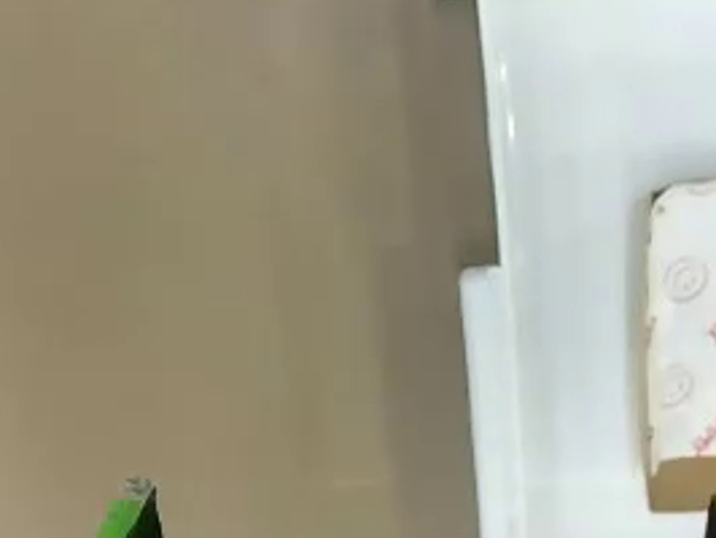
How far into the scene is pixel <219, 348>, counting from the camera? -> 38.9 cm
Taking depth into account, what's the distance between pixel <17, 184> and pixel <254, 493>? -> 16.1 cm
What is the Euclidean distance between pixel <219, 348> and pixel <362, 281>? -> 6.4 cm
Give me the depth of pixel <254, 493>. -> 40.5 cm
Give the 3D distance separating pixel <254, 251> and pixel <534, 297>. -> 10.8 cm
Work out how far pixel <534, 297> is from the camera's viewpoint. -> 36.2 cm
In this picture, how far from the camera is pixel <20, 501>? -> 41.5 cm
